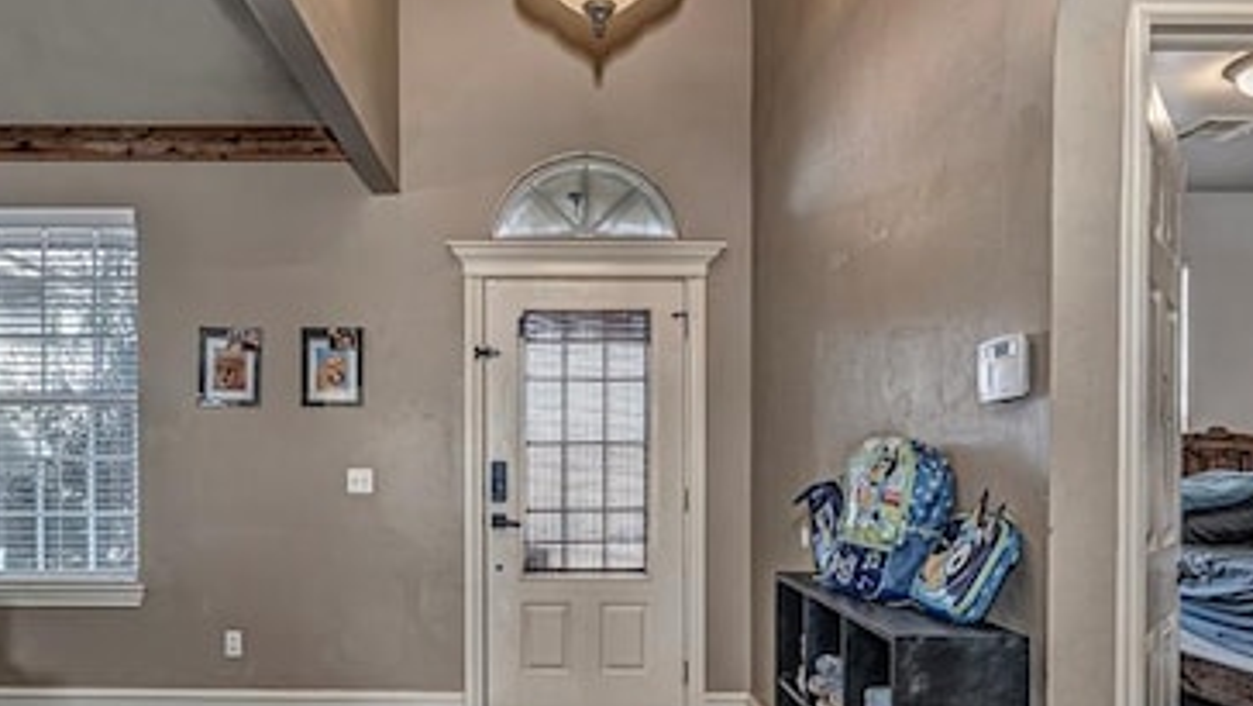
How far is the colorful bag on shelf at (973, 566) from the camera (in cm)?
196.4
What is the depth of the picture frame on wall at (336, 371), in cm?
446.1
